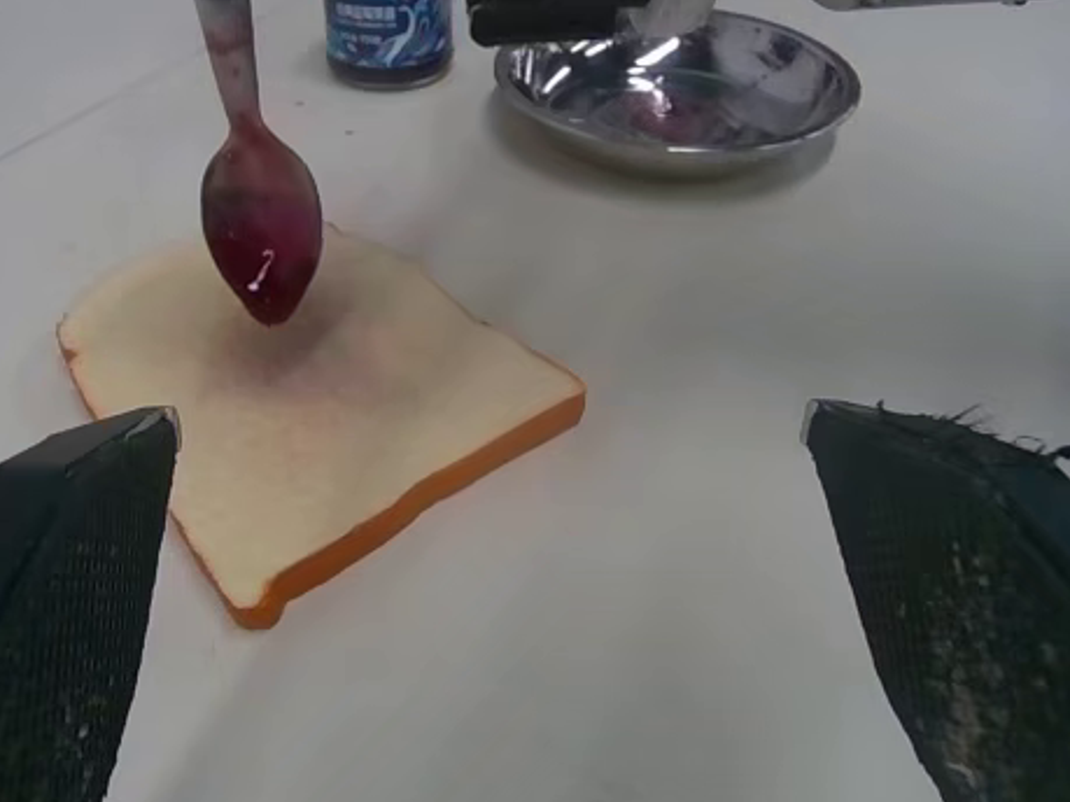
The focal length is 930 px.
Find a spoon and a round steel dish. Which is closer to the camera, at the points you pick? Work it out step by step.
Spoon: at (262, 199), depth ≈ 21.3 cm
Round steel dish: at (728, 99), depth ≈ 37.4 cm
Comparison: 21.3 < 37.4
Closer to the camera: spoon
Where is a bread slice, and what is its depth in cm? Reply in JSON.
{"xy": [334, 420], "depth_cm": 23.2}
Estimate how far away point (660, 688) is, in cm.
18.8
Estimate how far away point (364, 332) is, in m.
0.259
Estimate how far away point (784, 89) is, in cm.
36.7
